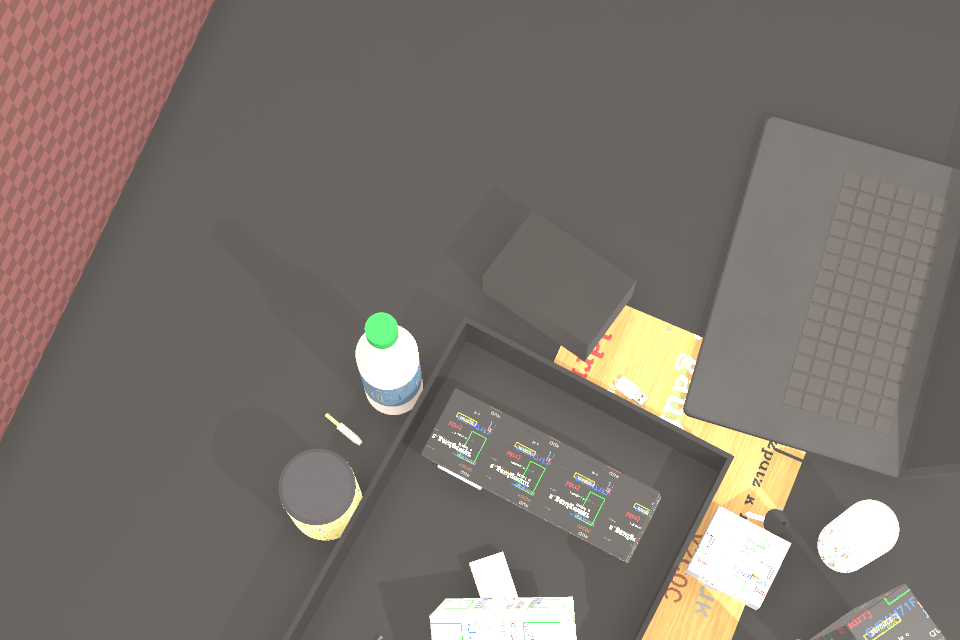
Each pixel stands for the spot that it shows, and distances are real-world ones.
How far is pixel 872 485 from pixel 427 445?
18.09 inches

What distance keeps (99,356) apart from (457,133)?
1.461 feet

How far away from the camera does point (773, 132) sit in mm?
1841

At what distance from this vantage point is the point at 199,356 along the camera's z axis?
5.878 ft

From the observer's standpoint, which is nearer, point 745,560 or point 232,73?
point 745,560

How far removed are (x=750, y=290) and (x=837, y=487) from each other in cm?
22.1

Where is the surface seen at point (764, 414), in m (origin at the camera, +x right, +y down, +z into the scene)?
(0.290, 0.096, 1.760)

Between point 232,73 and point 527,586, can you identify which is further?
point 232,73

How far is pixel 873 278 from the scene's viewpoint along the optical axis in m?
1.798

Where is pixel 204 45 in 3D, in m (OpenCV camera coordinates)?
(-0.301, -0.299, 1.884)

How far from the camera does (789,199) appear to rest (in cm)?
182.1

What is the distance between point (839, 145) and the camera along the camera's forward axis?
6.027ft

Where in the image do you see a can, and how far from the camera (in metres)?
[858,536], 1.606 metres

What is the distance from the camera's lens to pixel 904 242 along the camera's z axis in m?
1.807

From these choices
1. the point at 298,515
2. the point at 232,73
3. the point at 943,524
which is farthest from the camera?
the point at 232,73

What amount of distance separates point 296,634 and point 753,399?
51.7cm

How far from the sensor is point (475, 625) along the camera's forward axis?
162.3 centimetres

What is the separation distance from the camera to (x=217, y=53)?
1882mm
